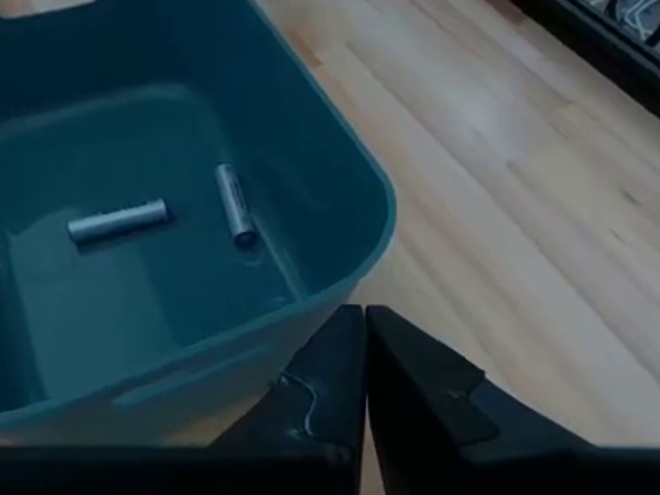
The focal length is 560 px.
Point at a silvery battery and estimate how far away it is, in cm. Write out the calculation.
Position in the image: (103, 226)
Endpoints: (70, 233), (167, 210)
Apparent span = √((167 - 70)² + (233 - 210)²) = 100 px
Real span ≈ 4.2 cm
Depth = focal length × real span / apparent span = 560 × 4.2 / 100 = 23.5 cm
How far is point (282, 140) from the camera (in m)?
0.23
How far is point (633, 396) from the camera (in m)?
0.22
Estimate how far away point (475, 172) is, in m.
0.29
